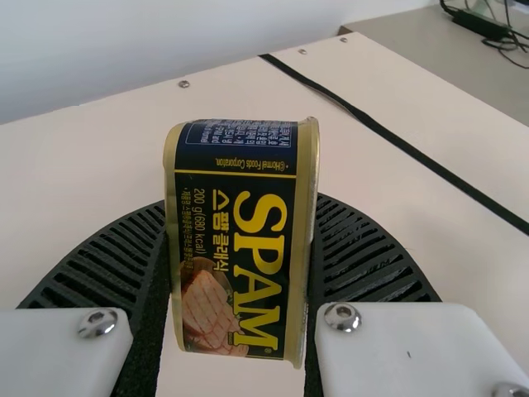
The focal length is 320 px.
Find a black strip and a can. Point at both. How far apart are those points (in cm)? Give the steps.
Black strip: at (509, 217), depth ≈ 37.0 cm
Can: at (241, 177), depth ≈ 9.8 cm
Difference in the image plane ≈ 29.3 cm
Depth difference = 37.0 − 9.8 = 27.2 cm
Straight-line distance = √(difference in the image plane² + depth difference²) = √(29.3² + 27.2²) = 40.0 cm
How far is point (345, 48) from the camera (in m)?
0.606
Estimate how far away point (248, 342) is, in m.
0.112
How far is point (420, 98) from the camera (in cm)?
53.7
